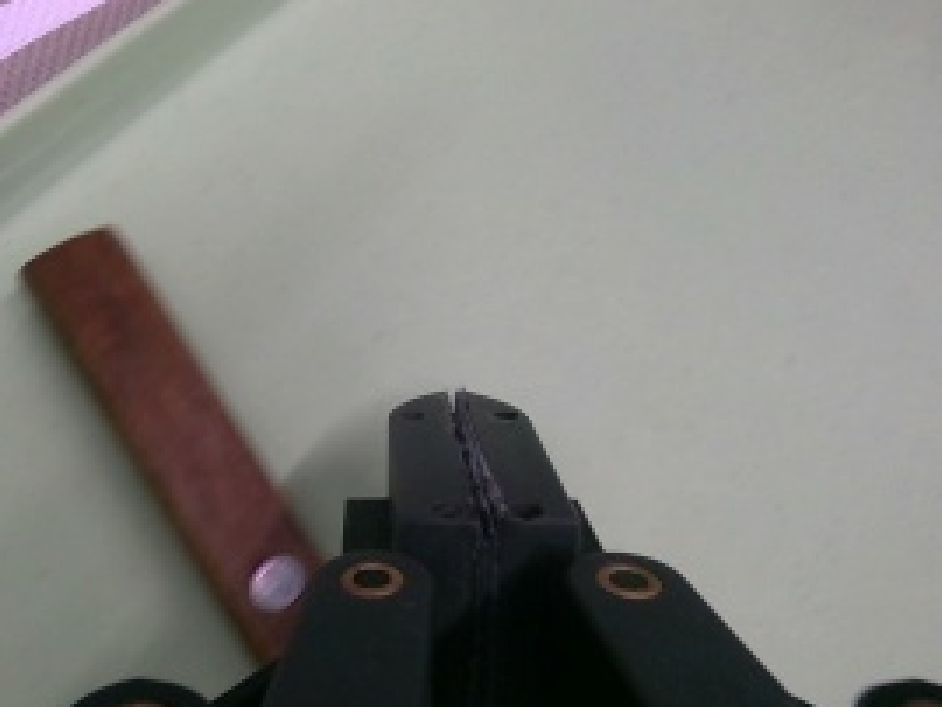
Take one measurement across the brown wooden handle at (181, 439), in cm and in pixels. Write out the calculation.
Actual span ≈ 1.5 cm
Opposite edges: (137, 467), (227, 412)
Apparent span = √((227 − 137)² + (467 − 412)²) = 105 px
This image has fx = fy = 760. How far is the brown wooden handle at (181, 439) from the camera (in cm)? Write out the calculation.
Distance from the camera = focal length × actual span / apparent span = 760 × 1.5 / 105 = 10.9 cm
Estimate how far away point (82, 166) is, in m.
0.130
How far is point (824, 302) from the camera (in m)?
0.145
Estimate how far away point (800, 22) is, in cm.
17.8
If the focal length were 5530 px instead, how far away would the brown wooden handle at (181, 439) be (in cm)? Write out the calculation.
Distance from the camera = focal length × actual span / apparent span = 5530 × 1.5 / 105 = 79.0 cm
